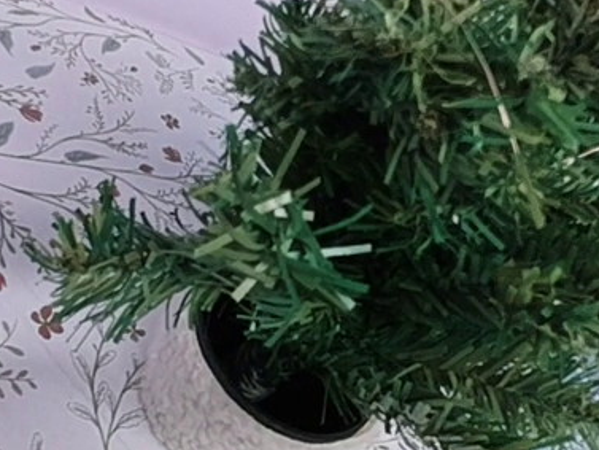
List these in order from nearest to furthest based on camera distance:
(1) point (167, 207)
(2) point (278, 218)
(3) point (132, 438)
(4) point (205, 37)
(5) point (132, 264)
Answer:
(2) point (278, 218) → (5) point (132, 264) → (3) point (132, 438) → (1) point (167, 207) → (4) point (205, 37)

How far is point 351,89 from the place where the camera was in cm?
11.0

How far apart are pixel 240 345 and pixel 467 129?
0.568ft

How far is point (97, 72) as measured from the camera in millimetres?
386

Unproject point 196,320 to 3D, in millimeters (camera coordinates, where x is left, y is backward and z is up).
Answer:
(39, -200, -36)

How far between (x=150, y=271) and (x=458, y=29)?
8.8cm

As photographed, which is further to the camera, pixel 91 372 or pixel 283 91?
pixel 91 372

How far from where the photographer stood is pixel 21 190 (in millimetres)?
271

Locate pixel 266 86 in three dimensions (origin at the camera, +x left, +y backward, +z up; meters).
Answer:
(0.008, -0.123, 0.032)

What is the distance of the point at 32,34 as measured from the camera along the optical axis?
1.194ft

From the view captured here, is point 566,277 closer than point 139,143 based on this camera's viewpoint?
Yes

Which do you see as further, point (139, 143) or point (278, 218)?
point (139, 143)

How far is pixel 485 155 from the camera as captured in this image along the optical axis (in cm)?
9.8

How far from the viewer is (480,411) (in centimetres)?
14.5

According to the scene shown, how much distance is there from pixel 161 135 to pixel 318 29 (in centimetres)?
29.5

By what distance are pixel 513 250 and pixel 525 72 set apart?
55 millimetres

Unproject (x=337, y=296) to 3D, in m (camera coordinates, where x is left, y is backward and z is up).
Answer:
(-0.008, -0.117, -0.016)

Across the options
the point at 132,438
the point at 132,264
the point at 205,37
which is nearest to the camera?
the point at 132,264

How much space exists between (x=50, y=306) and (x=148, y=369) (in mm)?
59

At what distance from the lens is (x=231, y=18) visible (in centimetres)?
54.1

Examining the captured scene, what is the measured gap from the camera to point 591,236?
4.97 inches

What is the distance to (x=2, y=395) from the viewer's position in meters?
0.195

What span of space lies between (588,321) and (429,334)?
49 mm
